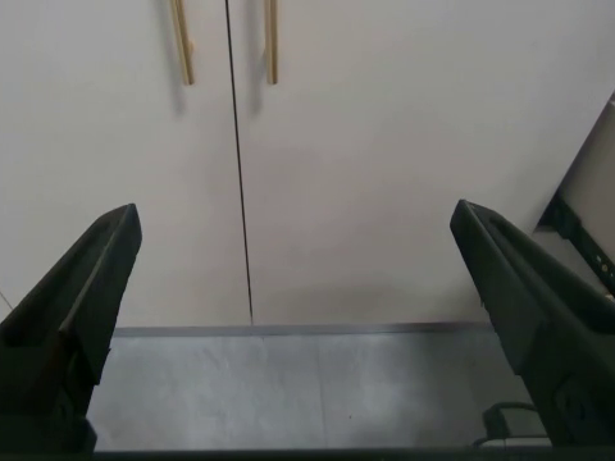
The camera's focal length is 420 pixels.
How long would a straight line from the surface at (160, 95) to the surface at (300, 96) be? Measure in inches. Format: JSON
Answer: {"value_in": 5.9}
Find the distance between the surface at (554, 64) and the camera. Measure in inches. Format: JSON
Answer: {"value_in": 18.1}
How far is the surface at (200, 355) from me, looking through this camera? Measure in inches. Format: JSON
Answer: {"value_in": 33.4}
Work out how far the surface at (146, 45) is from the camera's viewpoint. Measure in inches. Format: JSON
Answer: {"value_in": 15.5}
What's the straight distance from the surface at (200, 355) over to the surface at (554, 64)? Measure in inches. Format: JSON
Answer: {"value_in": 29.8}
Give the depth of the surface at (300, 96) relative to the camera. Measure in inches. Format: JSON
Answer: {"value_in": 17.8}
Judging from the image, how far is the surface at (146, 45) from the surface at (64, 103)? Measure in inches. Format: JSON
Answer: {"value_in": 4.6}
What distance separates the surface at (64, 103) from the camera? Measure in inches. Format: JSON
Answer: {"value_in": 16.7}
